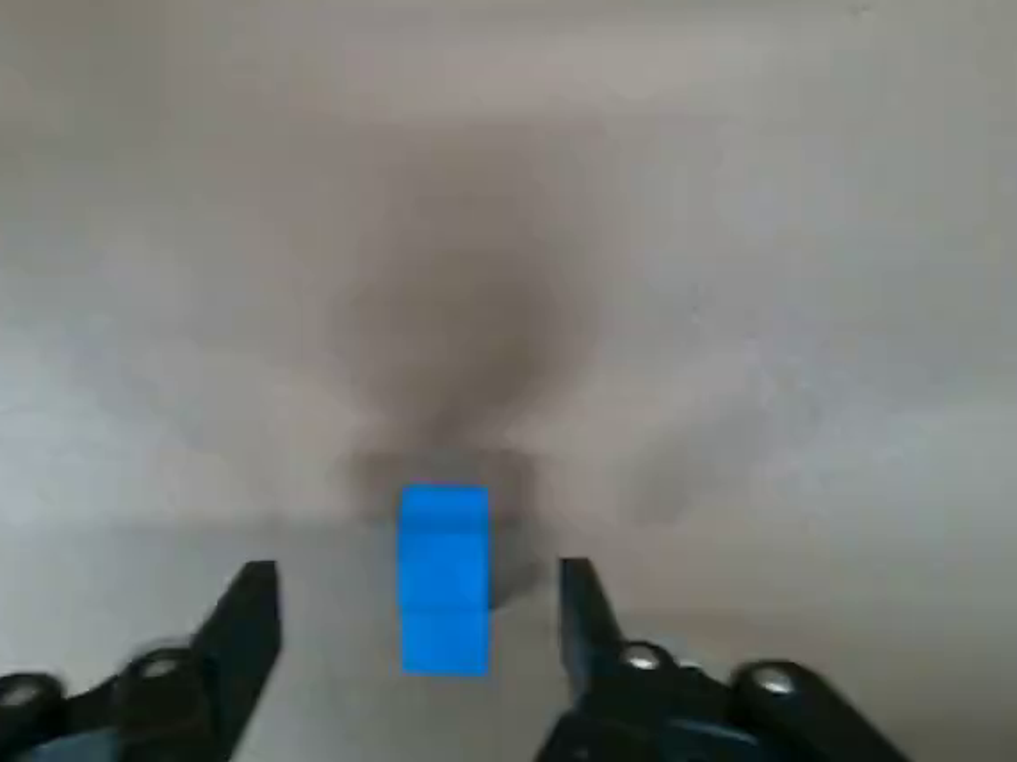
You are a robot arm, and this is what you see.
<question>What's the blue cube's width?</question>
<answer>Looks like 0.019 meters.</answer>
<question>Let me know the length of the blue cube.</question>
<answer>I make the blue cube about 0.041 meters.</answer>
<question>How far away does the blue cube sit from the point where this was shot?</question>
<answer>0.137 meters.</answer>
